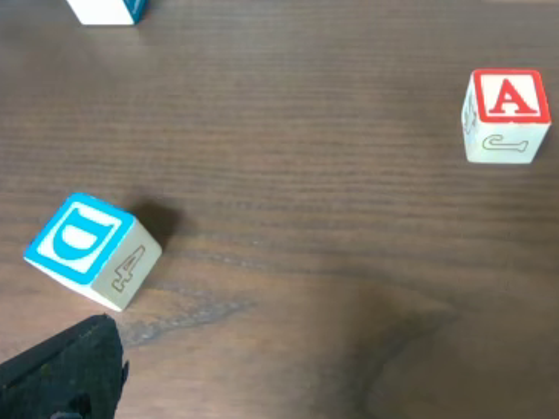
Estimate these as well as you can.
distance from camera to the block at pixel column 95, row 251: 17.4 centimetres
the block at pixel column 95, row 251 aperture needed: 3.9 centimetres
